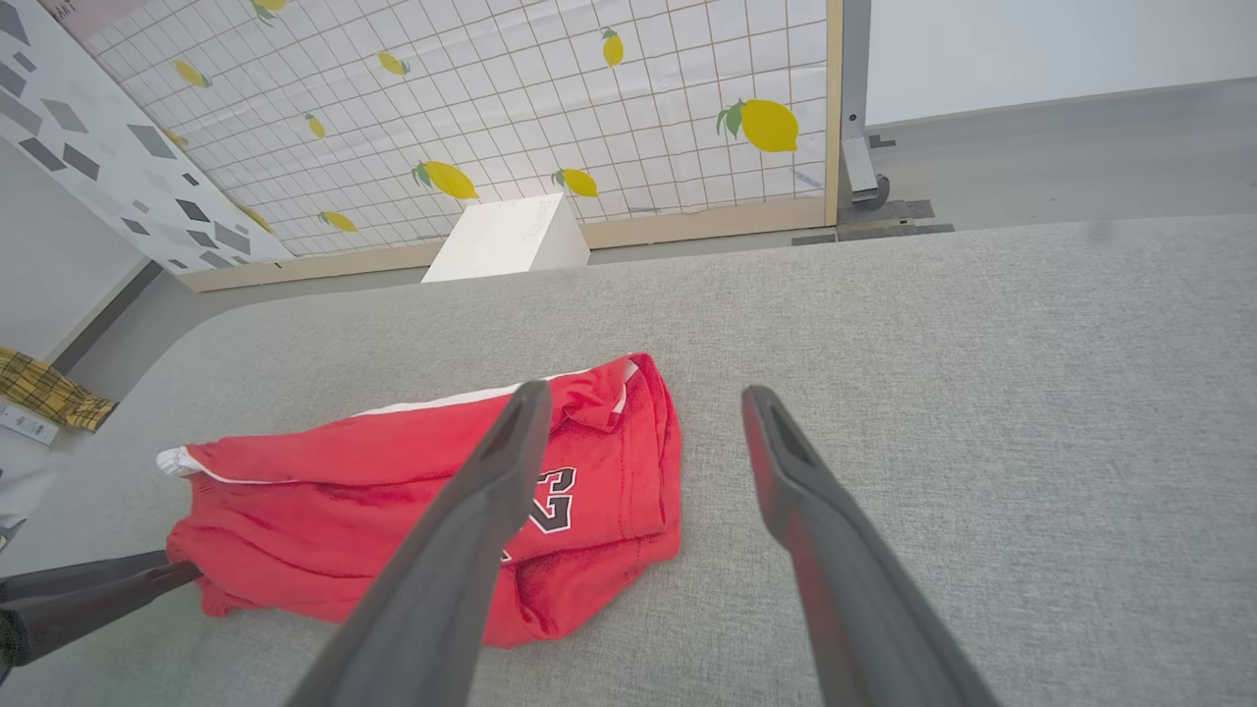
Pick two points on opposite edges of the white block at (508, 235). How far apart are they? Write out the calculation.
True size ≈ 24.9 cm
Endpoints: (445, 243), (579, 228)
Apparent size = √((579 - 445)² + (243 - 228)²) = 135 px
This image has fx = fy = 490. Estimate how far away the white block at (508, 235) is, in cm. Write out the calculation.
Depth = focal length × true size / apparent size = 490 × 24.9 / 135 = 90.4 cm
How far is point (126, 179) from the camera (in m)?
1.06
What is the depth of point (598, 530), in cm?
20.5
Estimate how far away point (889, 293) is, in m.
0.29
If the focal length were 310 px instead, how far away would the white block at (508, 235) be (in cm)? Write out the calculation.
Depth = focal length × true size / apparent size = 310 × 24.9 / 135 = 57.2 cm
